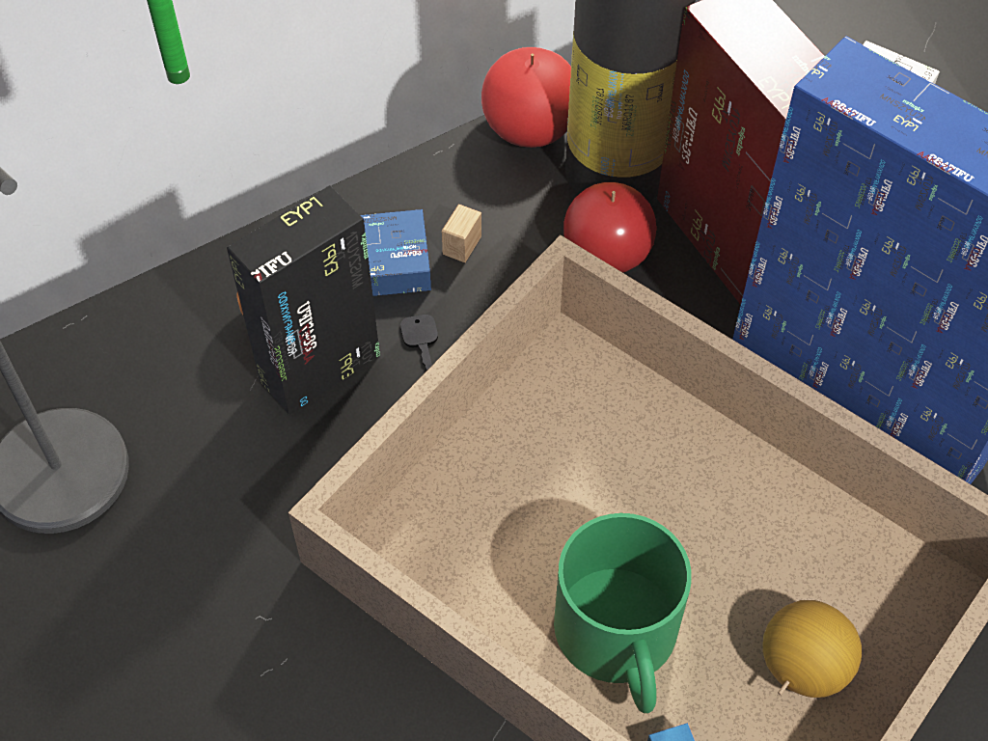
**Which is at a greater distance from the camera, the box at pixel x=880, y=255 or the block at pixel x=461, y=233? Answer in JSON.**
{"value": "block"}

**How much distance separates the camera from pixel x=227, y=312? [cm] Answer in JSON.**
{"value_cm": 113.9}

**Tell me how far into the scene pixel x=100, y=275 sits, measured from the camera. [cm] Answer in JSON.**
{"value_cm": 139.2}

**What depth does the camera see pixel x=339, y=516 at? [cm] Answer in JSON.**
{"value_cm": 99.4}

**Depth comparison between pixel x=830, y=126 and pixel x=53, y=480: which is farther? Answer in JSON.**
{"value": "pixel x=53, y=480"}

